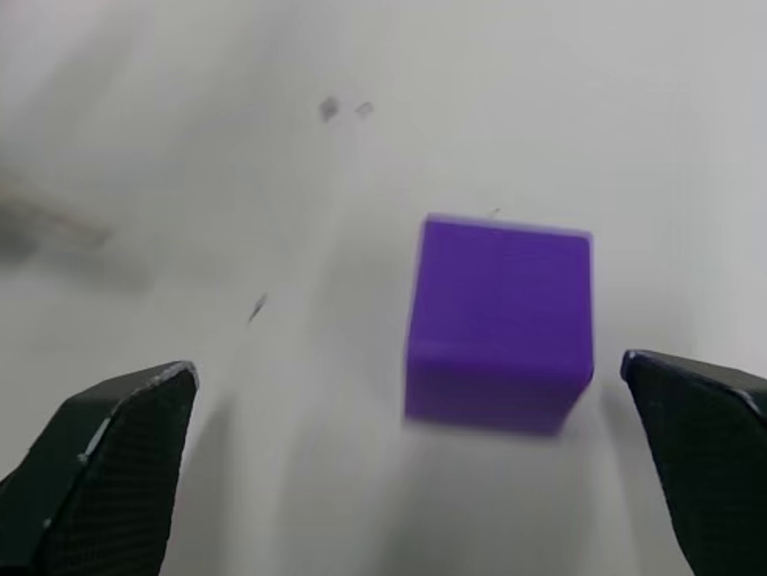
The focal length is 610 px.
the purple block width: 2.8 cm
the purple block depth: 9.3 cm
